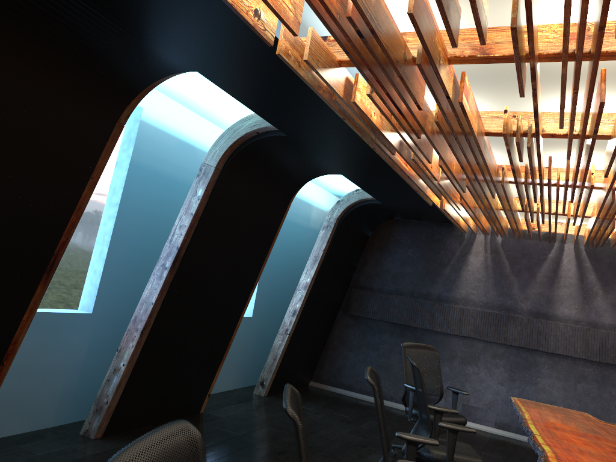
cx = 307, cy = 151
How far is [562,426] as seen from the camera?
484 centimetres

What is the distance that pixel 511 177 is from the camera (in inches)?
222

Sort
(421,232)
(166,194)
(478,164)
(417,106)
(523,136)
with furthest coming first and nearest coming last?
(421,232) > (166,194) > (478,164) > (523,136) > (417,106)

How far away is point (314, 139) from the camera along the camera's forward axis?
16.6 feet

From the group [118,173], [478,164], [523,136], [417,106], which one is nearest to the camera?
[417,106]

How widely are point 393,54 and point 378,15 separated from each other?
31 centimetres

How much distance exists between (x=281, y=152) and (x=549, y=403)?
567 cm

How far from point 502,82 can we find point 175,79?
3.28 meters

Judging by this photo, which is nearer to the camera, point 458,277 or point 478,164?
point 478,164

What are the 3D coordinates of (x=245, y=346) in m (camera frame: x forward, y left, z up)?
(8.12, 0.97, -2.99)

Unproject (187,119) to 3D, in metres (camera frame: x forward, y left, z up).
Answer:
(6.62, 1.51, 0.41)

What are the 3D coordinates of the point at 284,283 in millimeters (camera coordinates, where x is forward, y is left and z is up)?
(9231, 405, -2306)

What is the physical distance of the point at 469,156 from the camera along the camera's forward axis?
450 cm

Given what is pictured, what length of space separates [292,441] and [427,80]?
183 inches

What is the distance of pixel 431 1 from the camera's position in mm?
3381

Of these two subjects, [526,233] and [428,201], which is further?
[526,233]

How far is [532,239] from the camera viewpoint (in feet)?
27.6

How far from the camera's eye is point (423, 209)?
7.86 meters

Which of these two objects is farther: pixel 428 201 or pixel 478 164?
pixel 428 201

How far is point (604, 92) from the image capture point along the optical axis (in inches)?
114

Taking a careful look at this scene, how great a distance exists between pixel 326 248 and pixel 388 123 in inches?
167

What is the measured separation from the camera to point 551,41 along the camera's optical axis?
2837mm

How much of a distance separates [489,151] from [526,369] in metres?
4.98
